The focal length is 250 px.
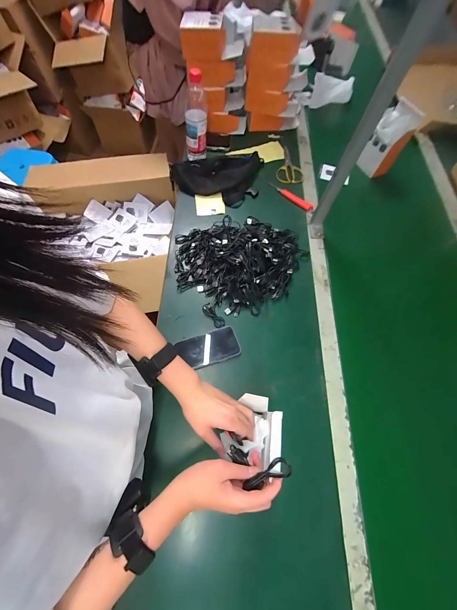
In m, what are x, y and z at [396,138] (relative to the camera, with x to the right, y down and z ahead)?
(0.480, -0.474, 0.774)

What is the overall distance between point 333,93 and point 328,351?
101.4 centimetres

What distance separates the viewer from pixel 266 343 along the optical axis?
0.59 m

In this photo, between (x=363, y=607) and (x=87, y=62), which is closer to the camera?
(x=363, y=607)

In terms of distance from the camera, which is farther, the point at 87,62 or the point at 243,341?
the point at 87,62

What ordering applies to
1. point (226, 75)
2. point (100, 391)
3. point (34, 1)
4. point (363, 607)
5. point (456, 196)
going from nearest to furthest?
point (100, 391) < point (363, 607) < point (226, 75) < point (456, 196) < point (34, 1)

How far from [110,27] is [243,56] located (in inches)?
46.54

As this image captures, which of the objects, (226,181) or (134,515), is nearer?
(134,515)

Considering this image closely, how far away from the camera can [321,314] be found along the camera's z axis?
0.63 metres

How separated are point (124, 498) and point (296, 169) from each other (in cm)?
96.5

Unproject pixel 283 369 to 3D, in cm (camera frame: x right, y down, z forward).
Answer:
(11.9, 15.0, 55.7)

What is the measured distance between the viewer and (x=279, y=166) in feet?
2.86

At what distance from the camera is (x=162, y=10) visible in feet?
2.45

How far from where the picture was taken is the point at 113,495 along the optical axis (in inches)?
11.39

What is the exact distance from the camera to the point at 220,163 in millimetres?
804

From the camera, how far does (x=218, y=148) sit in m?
0.89

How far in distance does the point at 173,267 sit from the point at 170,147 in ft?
3.99

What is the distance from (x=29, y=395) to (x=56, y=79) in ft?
6.88

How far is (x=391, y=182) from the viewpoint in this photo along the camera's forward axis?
815 mm

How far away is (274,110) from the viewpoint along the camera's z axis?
87.8 cm

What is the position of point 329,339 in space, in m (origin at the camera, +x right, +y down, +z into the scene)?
(0.236, 0.089, 0.600)

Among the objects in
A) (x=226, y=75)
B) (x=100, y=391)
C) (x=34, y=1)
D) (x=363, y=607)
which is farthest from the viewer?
(x=34, y=1)

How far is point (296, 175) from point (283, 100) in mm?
238
